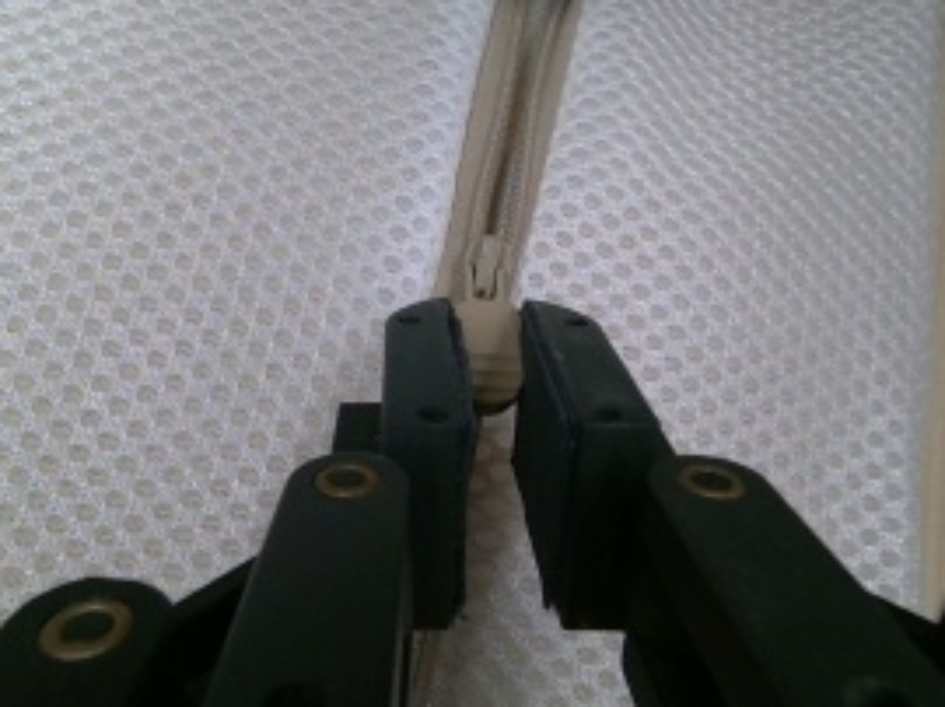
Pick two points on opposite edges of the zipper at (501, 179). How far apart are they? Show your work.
Real span ≈ 1.3 cm
Edge pixels: (461, 173), (537, 186)
Span in the image = sqrt((537 - 461)^2 + (186 - 173)^2) = 77 px
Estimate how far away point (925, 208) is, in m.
0.143
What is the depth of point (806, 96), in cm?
14.6
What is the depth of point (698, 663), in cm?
6.5
